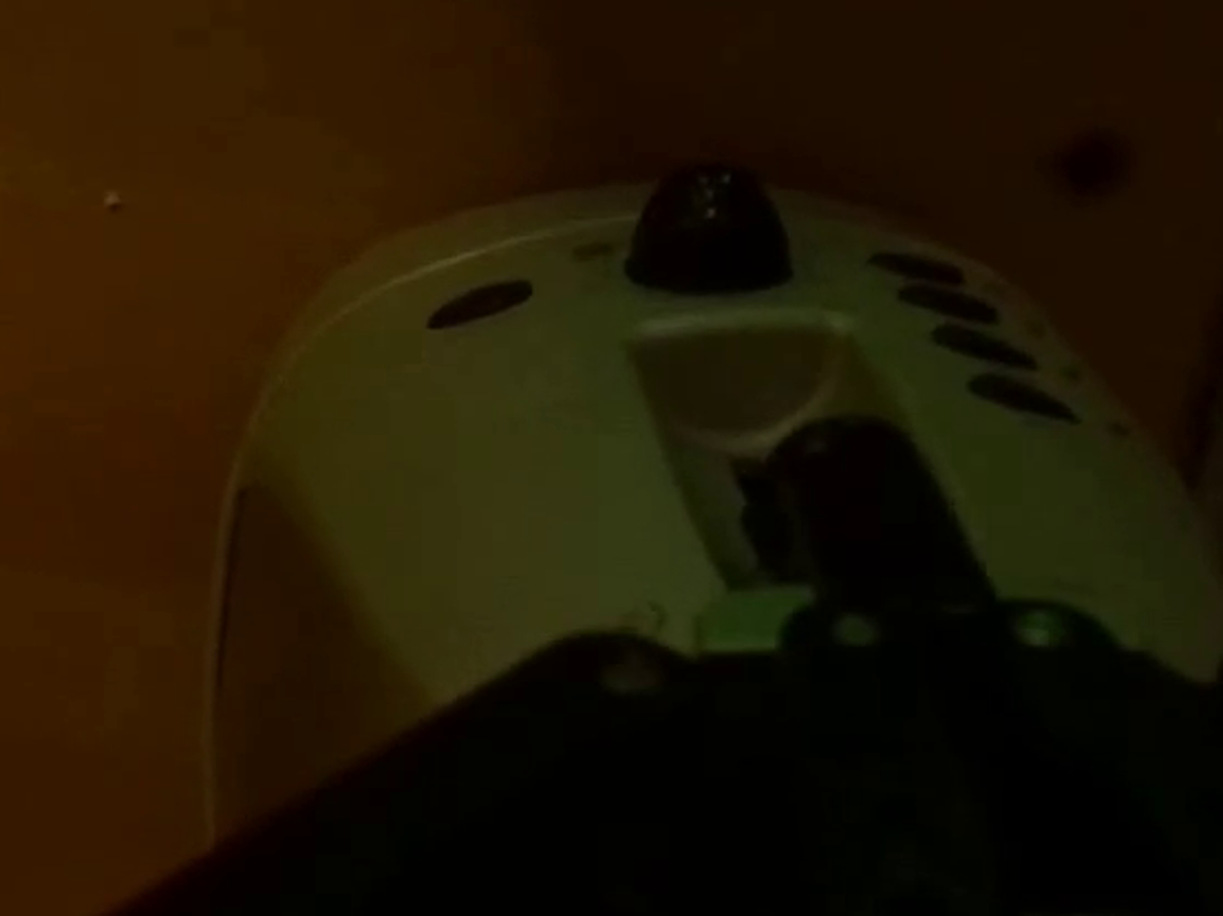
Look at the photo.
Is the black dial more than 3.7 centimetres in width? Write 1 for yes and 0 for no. 0
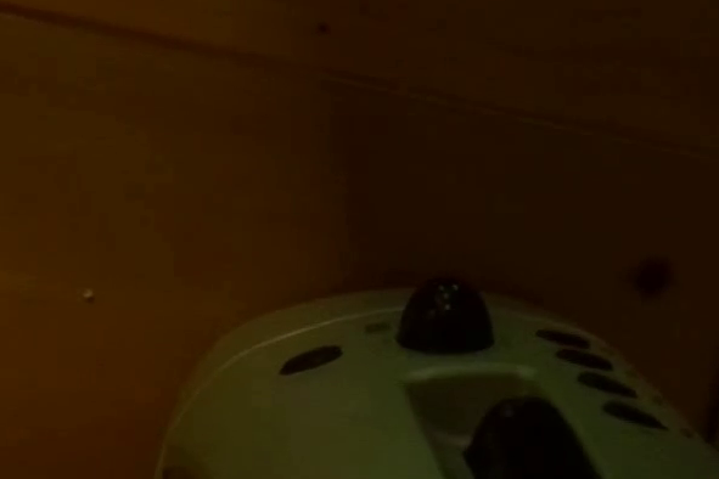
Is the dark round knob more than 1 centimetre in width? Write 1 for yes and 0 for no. 1
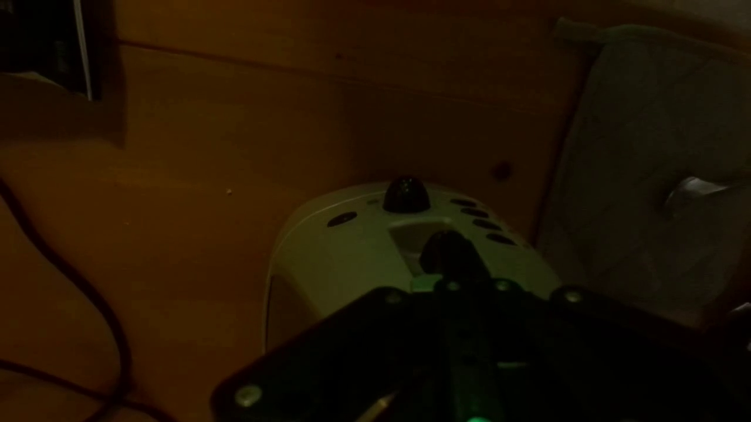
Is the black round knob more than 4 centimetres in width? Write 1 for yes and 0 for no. 0
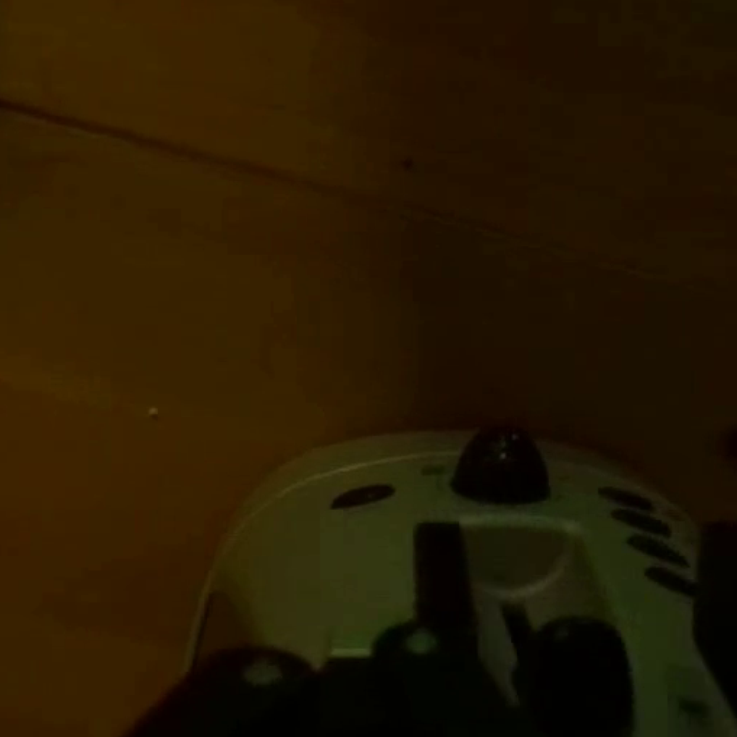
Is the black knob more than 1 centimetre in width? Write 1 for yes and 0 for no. 1
